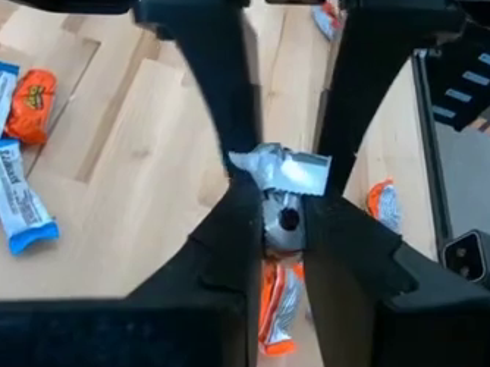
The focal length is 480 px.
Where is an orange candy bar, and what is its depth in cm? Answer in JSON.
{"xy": [31, 112], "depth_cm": 37.8}
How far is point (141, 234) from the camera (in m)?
0.361
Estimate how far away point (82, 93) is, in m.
0.426
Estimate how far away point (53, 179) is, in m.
0.366
